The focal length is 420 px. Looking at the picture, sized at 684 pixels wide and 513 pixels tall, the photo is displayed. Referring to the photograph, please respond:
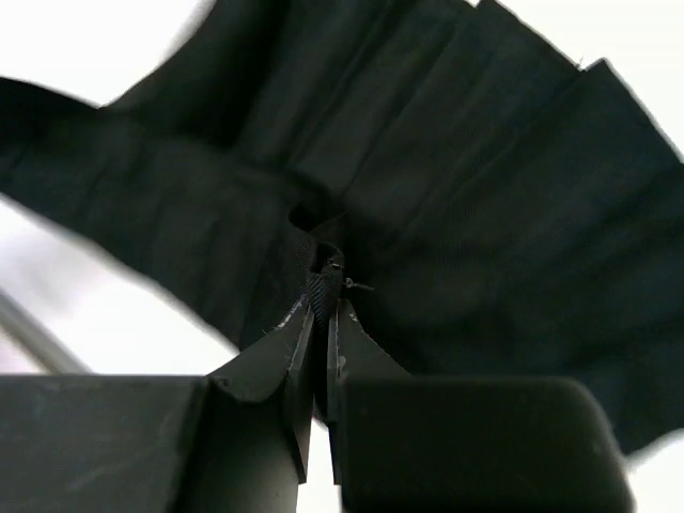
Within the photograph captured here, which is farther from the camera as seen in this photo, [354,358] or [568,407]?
[354,358]

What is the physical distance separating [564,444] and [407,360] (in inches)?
8.93

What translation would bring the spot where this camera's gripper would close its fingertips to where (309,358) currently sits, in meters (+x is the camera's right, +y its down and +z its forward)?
(-0.002, 0.009, -0.039)

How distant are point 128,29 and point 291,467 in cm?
42.7

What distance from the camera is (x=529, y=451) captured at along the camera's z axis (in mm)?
31

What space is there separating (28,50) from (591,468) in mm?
552

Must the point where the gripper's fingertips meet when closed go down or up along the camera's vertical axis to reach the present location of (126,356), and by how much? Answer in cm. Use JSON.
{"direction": "down", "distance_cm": 6.6}

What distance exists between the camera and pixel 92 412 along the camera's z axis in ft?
0.108

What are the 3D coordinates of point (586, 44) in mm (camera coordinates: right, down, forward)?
(153, -137, 260)

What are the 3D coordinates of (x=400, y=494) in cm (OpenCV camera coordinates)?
(0.4, 1.6, 2.9)

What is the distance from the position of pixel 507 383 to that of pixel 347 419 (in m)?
0.013

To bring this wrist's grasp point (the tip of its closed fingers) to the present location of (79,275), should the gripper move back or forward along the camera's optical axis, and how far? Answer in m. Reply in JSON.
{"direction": "forward", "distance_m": 0.235}

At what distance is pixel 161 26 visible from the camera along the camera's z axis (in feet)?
1.189

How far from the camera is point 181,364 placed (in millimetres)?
348

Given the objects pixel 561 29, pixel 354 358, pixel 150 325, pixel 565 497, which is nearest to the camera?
pixel 565 497

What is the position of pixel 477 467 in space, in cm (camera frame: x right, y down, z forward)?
(1.0, 1.5, 3.0)

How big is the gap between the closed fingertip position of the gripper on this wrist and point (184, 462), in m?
0.114

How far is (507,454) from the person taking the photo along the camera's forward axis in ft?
0.102

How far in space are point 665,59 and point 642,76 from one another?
0.015m

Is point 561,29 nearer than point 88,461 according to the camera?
No

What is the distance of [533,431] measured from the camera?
3.2cm

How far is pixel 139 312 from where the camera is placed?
362 millimetres

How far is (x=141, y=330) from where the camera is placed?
361 mm

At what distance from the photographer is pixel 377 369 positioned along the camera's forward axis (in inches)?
3.31

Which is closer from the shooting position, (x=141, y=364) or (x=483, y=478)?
(x=483, y=478)

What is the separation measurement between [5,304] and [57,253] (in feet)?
0.277

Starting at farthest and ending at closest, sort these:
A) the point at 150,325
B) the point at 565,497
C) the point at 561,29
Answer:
the point at 150,325 > the point at 561,29 > the point at 565,497
